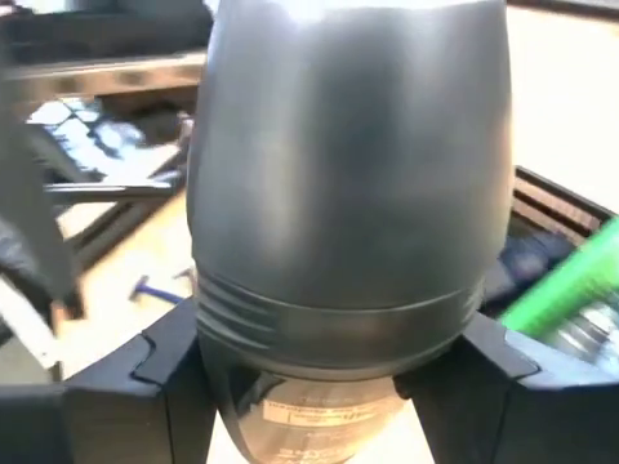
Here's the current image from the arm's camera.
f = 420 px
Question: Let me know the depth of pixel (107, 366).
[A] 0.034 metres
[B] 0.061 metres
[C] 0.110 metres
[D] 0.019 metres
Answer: [B] 0.061 metres

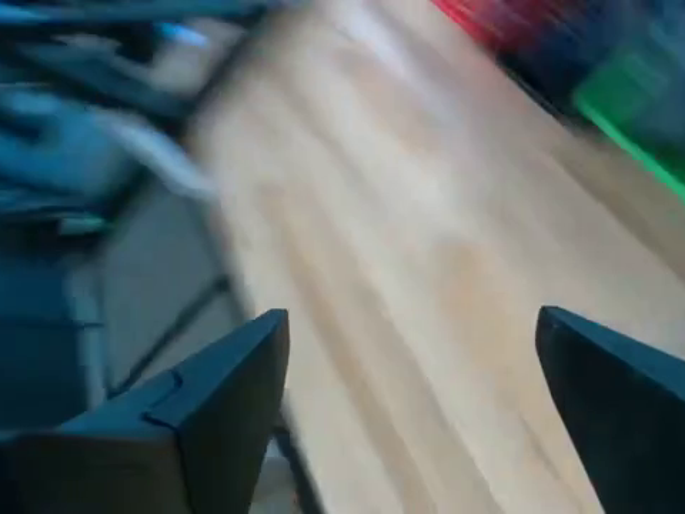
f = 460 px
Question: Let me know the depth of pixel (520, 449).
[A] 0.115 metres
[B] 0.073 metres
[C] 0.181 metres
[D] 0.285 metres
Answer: [D] 0.285 metres

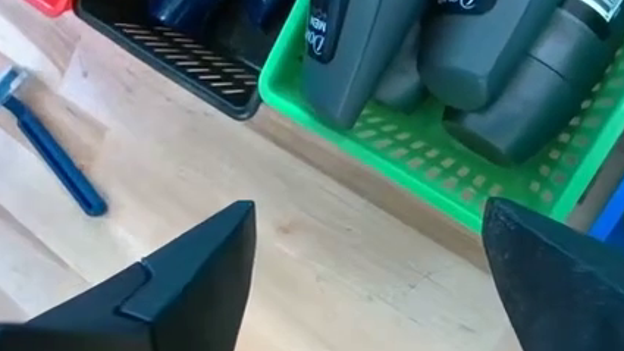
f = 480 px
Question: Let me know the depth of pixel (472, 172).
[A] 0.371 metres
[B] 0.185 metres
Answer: [B] 0.185 metres

